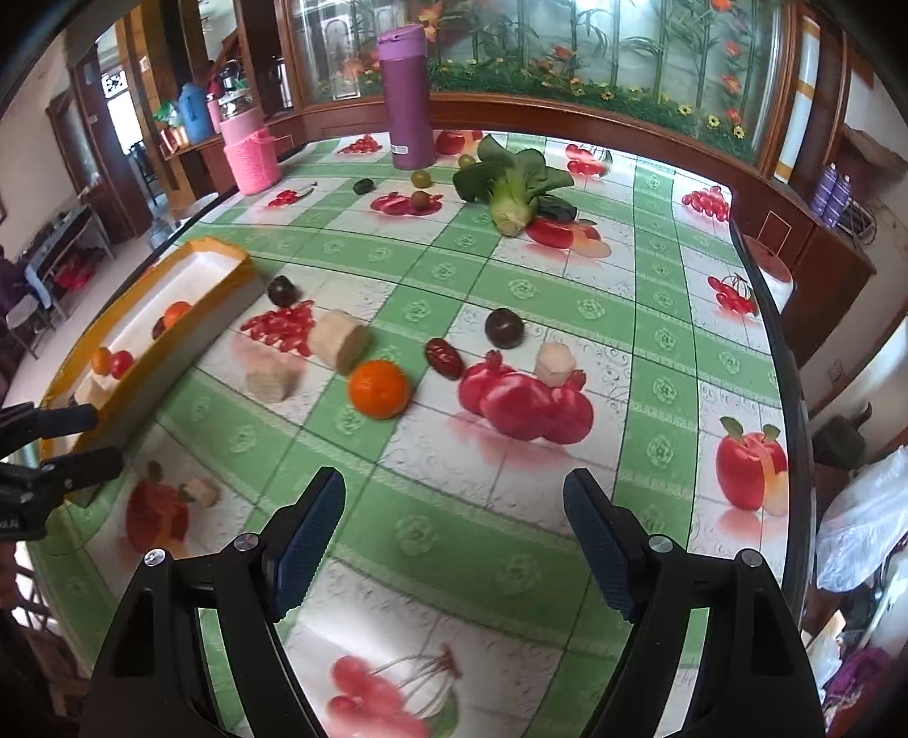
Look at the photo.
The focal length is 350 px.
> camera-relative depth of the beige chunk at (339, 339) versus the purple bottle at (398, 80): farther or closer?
closer
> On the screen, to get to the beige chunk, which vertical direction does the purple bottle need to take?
down
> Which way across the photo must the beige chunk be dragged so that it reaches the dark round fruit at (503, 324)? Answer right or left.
right
